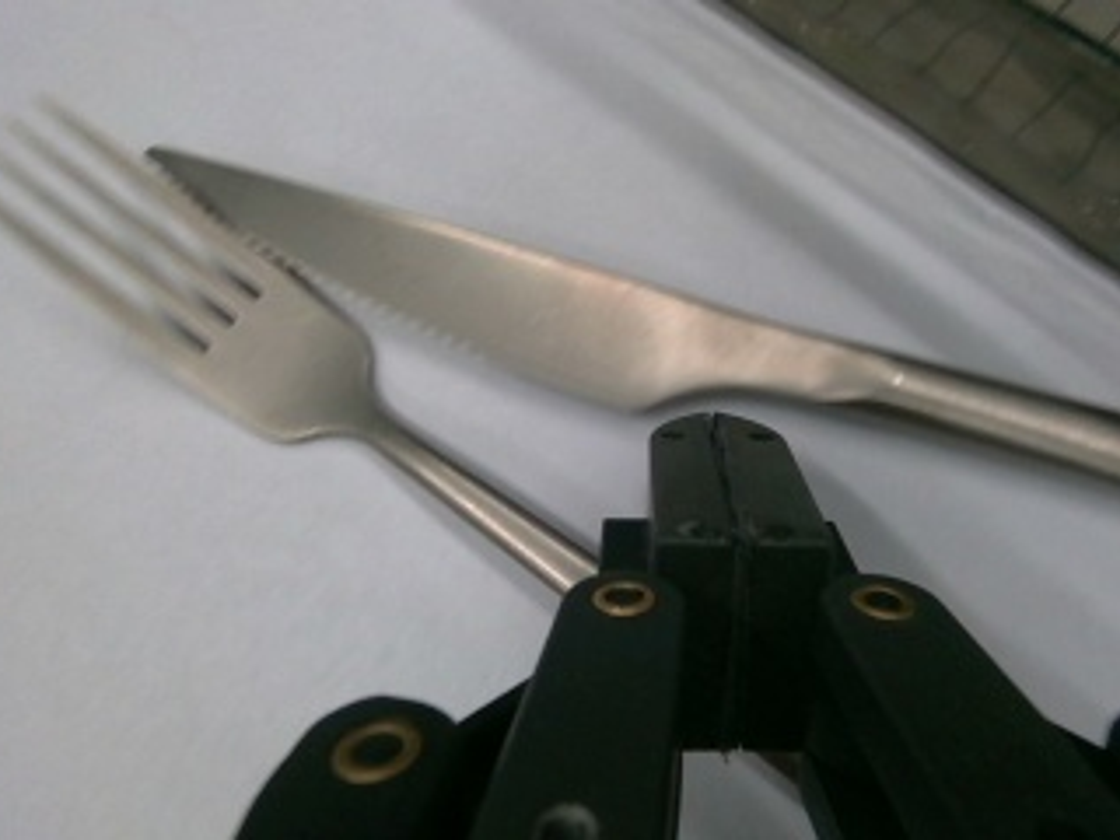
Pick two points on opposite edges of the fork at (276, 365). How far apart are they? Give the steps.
Real size ≈ 2.4 cm
Endpoints: (234, 418), (328, 301)
Apparent size = sqrt((328 - 234)^2 + (418 - 301)^2) = 150 px
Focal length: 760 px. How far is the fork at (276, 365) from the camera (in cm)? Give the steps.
Distance from the camera = focal length * real size / apparent size = 760 * 2.4 / 150 = 12.2 cm
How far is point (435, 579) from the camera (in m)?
0.110
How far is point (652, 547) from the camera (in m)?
0.075
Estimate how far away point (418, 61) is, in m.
0.144
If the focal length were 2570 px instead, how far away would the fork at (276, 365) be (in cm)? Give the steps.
Distance from the camera = focal length * real size / apparent size = 2570 * 2.4 / 150 = 41.1 cm
